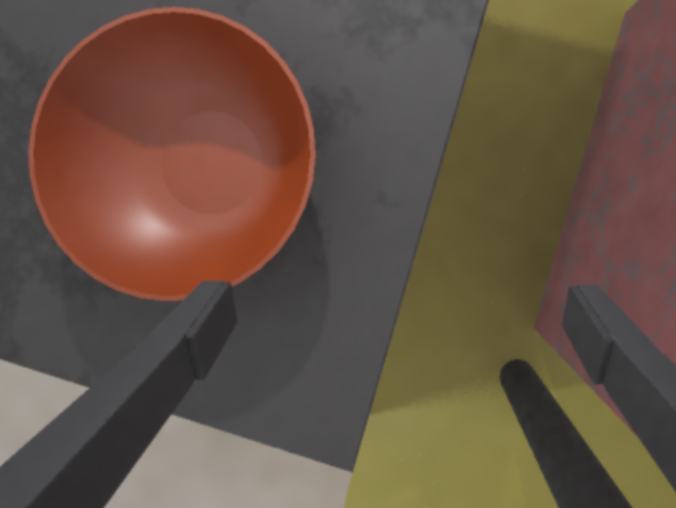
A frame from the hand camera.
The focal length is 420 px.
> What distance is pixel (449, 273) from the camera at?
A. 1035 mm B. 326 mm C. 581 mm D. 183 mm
A. 1035 mm
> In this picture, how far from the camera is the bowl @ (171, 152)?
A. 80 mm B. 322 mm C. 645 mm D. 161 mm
B. 322 mm
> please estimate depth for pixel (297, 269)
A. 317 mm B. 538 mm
A. 317 mm
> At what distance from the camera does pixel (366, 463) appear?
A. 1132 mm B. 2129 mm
A. 1132 mm
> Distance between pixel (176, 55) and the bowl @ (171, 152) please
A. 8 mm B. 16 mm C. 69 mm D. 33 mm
C. 69 mm
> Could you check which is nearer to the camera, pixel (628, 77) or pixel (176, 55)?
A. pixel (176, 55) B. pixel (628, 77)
A. pixel (176, 55)
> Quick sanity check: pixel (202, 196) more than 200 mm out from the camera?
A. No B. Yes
B. Yes
